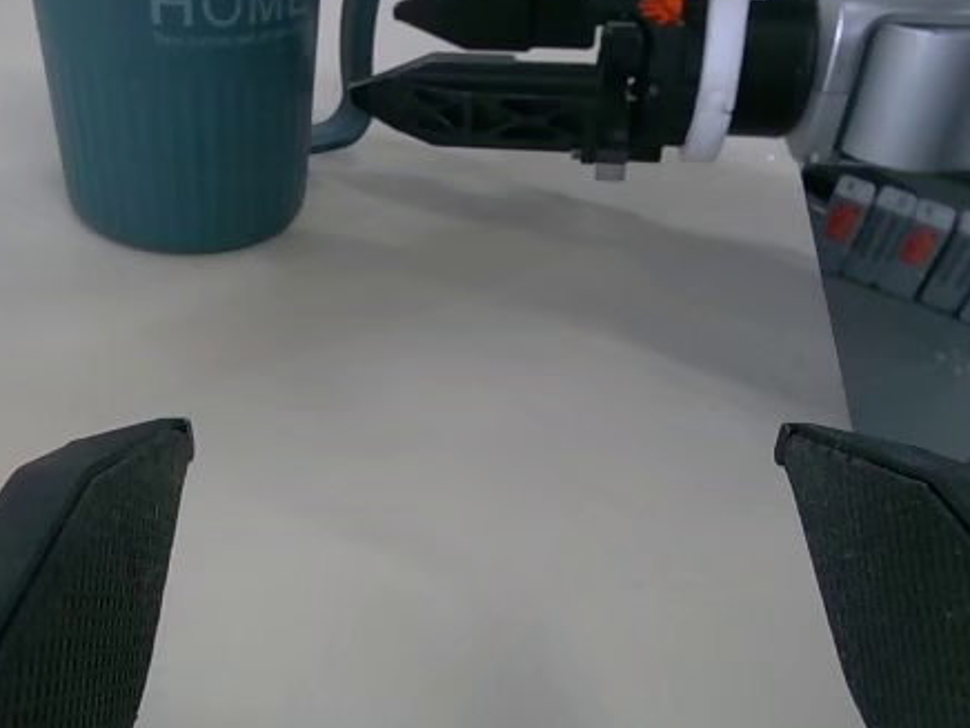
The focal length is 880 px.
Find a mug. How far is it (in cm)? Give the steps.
Position in the image: (185, 67)
Endpoints: (41, 47), (314, 47)
Size in pixels = 314 - 41 = 273 px
True size ≈ 7.2 cm
Distance = focal length · true size / size in pixels = 880 · 7.2 / 273 = 23.2 cm
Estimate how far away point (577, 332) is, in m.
0.258
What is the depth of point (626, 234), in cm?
30.8
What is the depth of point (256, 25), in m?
0.222
